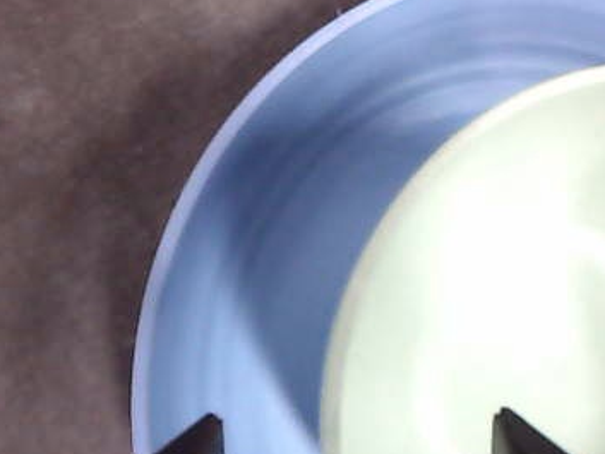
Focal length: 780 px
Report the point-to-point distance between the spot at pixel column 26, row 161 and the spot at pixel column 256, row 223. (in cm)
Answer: Approximately 5 centimeters.
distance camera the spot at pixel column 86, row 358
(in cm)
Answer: Approximately 18 centimeters.
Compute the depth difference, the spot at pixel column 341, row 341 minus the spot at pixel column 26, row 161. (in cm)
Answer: Approximately -4 centimeters.
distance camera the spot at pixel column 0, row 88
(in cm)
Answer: Approximately 18 centimeters.
